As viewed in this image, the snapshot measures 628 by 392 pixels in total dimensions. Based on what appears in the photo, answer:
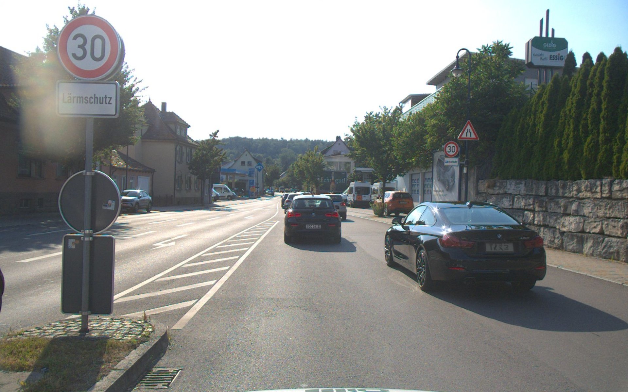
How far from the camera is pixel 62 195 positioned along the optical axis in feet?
111

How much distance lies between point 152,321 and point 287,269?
204 inches

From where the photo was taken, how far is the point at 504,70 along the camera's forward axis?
844 inches

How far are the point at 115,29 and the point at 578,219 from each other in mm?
12695

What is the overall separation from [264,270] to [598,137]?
9.82 meters

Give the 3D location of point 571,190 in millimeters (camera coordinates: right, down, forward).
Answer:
(7113, -72, 14902)

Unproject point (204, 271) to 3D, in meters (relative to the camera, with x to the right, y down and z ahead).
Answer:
(-2.29, 1.50, 10.55)

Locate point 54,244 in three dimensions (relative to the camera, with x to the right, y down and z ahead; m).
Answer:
(-7.86, 1.45, 15.68)

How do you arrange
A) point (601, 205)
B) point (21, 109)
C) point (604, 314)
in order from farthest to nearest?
1. point (21, 109)
2. point (601, 205)
3. point (604, 314)

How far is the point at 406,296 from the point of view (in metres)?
7.96

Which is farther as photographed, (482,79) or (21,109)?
(21,109)

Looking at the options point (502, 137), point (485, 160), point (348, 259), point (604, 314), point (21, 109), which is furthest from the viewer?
point (21, 109)

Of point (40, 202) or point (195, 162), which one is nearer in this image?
point (40, 202)

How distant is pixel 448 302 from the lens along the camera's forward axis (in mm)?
7554

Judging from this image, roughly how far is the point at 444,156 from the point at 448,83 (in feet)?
9.89

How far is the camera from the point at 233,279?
964 centimetres

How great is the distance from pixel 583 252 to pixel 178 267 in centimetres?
1011

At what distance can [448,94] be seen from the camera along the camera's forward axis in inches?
856

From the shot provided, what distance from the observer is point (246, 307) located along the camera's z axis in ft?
23.4

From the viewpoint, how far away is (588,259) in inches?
480

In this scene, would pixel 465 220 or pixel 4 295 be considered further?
pixel 465 220

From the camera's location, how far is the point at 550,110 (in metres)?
16.7

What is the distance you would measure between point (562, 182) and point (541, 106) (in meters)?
3.24
